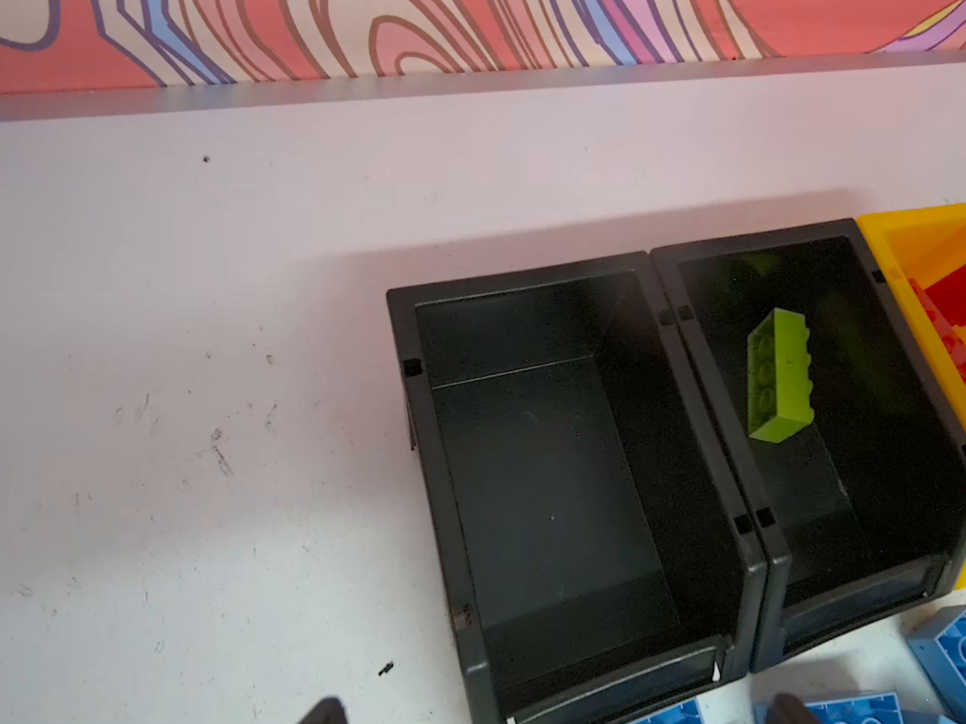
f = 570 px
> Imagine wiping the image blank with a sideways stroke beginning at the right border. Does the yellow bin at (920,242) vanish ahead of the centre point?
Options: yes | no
yes
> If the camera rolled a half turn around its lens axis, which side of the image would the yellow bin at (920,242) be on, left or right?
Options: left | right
left
